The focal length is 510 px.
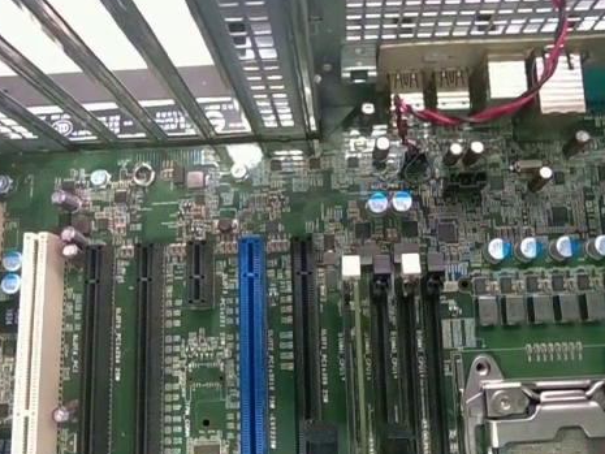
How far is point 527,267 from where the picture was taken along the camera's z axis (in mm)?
198

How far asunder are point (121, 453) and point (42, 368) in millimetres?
44

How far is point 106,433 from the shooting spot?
0.647ft

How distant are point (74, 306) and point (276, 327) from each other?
0.269 feet

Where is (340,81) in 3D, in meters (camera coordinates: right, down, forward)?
(0.015, -0.057, 0.203)

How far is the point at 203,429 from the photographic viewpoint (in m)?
0.20

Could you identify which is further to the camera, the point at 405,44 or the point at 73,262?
the point at 73,262

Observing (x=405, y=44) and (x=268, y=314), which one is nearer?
(x=405, y=44)

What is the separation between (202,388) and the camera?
199 millimetres

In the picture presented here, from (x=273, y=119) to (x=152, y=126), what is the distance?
0.158 feet

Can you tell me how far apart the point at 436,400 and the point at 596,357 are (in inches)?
2.55

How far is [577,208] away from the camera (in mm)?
202

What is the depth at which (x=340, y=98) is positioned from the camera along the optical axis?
0.695 feet

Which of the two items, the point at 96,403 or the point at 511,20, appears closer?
the point at 511,20

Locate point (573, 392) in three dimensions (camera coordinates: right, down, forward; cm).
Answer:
(10.1, 6.2, 18.2)

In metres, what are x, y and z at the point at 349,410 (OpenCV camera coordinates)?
(0.018, 0.070, 0.192)

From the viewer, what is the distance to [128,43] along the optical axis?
14.9cm

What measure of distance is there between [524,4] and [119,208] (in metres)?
0.17

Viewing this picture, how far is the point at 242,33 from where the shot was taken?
14.2 centimetres

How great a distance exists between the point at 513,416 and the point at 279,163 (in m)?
0.14

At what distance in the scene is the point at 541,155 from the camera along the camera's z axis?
0.680 feet
